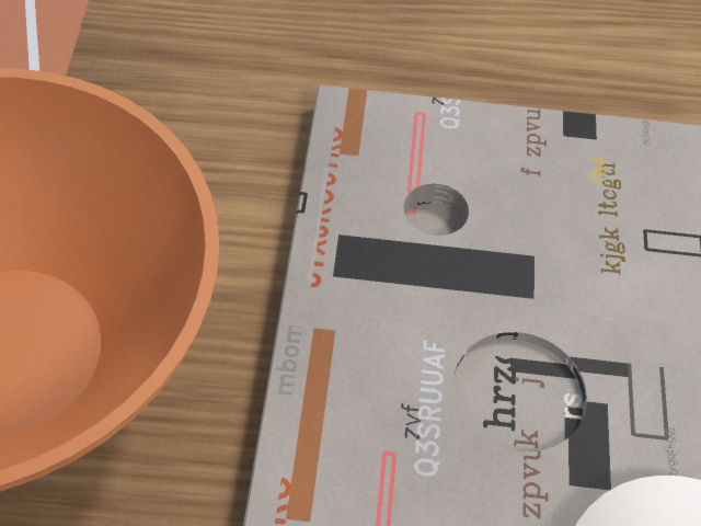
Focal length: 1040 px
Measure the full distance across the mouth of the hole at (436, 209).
approx. 17 mm
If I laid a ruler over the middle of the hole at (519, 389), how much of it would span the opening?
approx. 31 mm
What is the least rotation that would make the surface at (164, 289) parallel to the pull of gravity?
approx. 36°
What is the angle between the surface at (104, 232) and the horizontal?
approx. 50°
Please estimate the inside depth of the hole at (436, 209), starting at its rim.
approx. 8 mm
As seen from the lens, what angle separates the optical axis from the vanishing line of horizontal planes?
approx. 55°
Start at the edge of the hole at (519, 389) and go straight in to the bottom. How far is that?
approx. 4 mm
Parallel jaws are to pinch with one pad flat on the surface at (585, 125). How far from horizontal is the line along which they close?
approx. 90°
